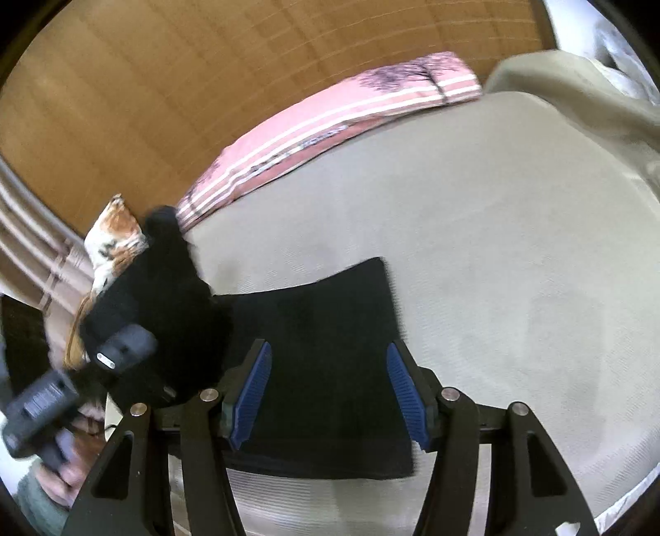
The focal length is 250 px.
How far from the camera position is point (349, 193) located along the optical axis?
34.3 centimetres

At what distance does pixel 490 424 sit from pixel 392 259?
0.21 meters

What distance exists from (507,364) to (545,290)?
0.07 metres

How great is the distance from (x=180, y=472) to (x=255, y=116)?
730 mm

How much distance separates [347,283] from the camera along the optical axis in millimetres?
264

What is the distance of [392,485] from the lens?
0.466 ft

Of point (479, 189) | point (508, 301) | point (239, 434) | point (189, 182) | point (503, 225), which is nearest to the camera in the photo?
point (239, 434)

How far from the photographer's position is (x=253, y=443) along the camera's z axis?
21.0cm

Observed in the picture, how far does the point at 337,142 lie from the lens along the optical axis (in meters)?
0.42

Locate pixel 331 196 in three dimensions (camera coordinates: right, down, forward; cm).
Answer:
(0.3, -12.3, 35.9)

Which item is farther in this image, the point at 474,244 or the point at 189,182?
the point at 189,182

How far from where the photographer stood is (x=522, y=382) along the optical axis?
0.457 ft

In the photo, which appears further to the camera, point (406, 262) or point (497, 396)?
point (406, 262)

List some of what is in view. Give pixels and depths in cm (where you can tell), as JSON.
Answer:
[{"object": "pants", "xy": [322, 338], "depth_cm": 24.3}, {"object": "wooden headboard", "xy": [206, 74]}, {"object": "beige blanket", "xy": [578, 95]}, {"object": "sheet", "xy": [495, 268], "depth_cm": 19.4}, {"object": "floral cushion", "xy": [116, 235], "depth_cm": 69.4}, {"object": "pink striped pillow", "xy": [322, 124], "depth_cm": 38.9}]

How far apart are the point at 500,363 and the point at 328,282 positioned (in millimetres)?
190

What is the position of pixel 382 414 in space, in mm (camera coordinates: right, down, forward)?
(42, 105, 179)

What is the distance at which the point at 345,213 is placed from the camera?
1.069ft

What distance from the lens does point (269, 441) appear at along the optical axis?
0.21 meters
